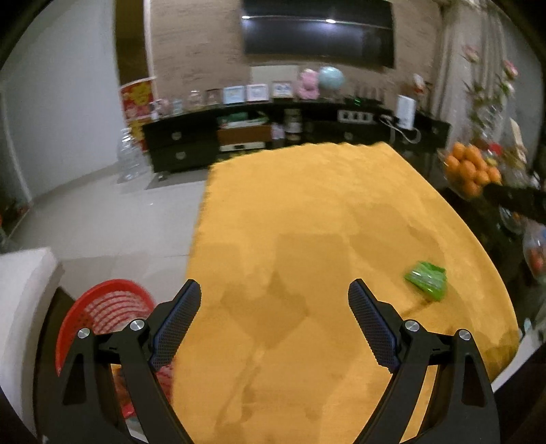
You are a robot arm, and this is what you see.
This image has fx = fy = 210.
Prompt: Give the pixel coordinates of any cloth.
Response: (307,212)

Prompt: Can you tell how much farther the camera is from pixel (235,118) than from pixel (129,330)?
Response: 1176 mm

Prompt: What's the z-distance of the red slatted plastic basket from the camera?
Response: 234 mm

